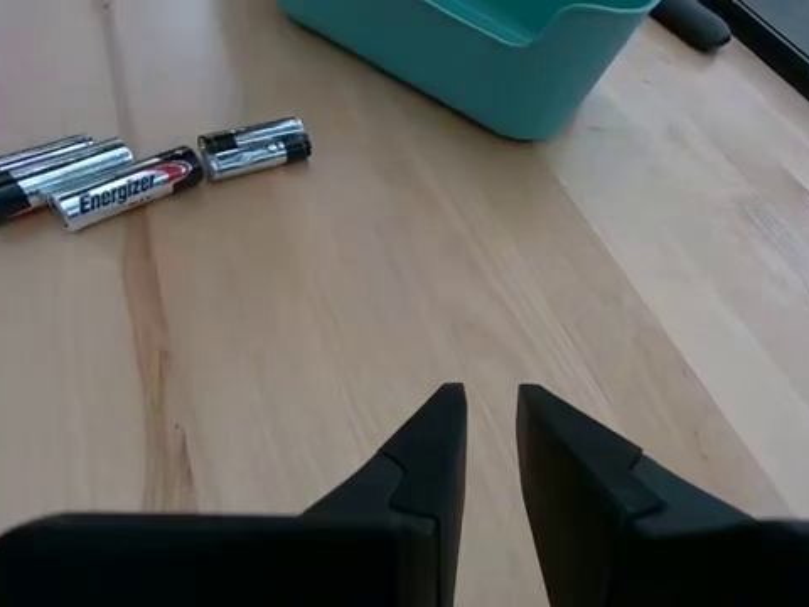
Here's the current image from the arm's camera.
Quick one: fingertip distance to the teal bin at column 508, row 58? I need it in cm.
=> approx. 18.8 centimeters
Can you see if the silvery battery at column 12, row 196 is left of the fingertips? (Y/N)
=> Y
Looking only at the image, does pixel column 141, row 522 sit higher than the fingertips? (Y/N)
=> N
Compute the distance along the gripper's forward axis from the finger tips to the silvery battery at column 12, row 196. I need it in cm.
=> approx. 8.0 centimeters
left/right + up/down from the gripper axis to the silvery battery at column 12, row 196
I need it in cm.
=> left 15.0 centimeters, up 2.8 centimeters
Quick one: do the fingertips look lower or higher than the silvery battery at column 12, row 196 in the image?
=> lower
